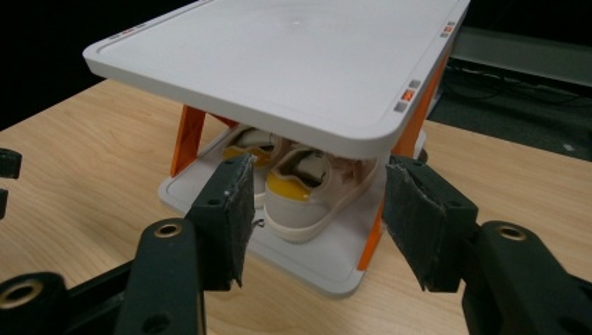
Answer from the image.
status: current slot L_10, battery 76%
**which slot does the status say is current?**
the current slot is L_10.

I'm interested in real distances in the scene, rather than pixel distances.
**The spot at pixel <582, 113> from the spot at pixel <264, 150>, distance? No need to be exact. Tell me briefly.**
That's roughly 73 inches.

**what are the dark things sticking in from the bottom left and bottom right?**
gripper fingers

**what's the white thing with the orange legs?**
a small two-level shelf

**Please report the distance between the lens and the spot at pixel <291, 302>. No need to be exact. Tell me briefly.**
It's roughly 10 inches from the lens.

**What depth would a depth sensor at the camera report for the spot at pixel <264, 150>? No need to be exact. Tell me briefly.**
12 inches from the camera.

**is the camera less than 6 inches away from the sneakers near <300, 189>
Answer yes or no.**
no

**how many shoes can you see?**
there are two shoes.

